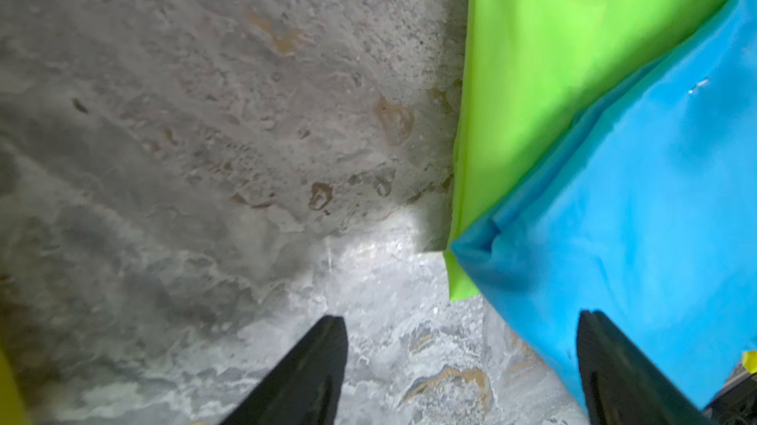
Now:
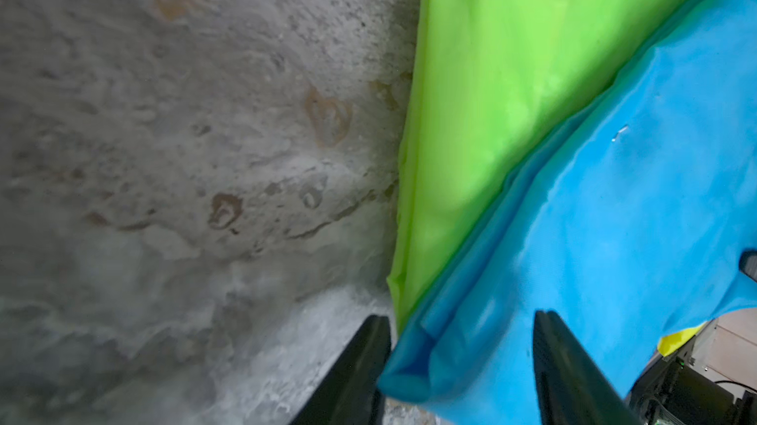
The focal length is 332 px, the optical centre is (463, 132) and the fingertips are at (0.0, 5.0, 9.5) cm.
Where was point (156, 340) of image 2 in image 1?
[275, 292]
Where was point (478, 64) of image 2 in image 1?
[519, 70]
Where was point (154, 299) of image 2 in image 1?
[274, 260]
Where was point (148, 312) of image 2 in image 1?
[270, 270]
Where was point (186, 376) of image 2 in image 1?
[295, 322]
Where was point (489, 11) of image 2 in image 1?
[527, 24]
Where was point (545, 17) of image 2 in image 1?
[581, 22]
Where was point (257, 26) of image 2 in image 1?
[341, 51]
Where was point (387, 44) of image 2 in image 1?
[442, 57]
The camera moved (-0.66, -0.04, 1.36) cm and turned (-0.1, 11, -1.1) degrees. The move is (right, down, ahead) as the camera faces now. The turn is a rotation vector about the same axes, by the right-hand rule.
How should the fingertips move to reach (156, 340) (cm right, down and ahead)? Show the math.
Same point in image 1: (275, 292)
Lens distortion: small, but non-square pixels can throw off triangulation
Estimated depth ≈ 7.9 cm
Right of the camera ≈ -7.3 cm
Down from the camera ≈ 4.6 cm
Offset = (right, down, depth) - fingertips = (-7.3, 4.6, 7.9) - (0.0, 5.0, 9.5) = (-7.3, -0.4, -1.6) cm
If I closed now, would that point be between the fingertips? no
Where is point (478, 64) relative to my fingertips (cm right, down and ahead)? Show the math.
Same point in image 1: (519, 70)
Lens distortion: small
With the camera's turn undone = (519, 70) rotated by (0.1, -11, 1.1) degrees = (456, 71)
Shift in x = 456 - 478 = -22 px
Pixels from centre = 456 - 463 = -7 px
Depth = (focal length * move right - pixels from centre * move ahead) / shift = (332 * (-0.66) - (-7) * 1.36) / (-22) = (-219.12 - (-9.52)) / (-22) = -209.6 / (-22) = 9.5 cm
Right of the camera = (x - centre x) * depth / focal length = (478 - 463) * 9.5 / 332 = 0.4 cm
Down from the camera = (y - centre y) * depth / focal length = (64 - 132) * 9.5 / 332 = -1.9 cm
Offset = (right, down, depth) - fingertips = (0.4, -1.9, 9.5) - (0.0, 5.0, 9.5) = (0.4, -6.9, 0.0) cm
If I closed now, would that point be between the fingertips? no
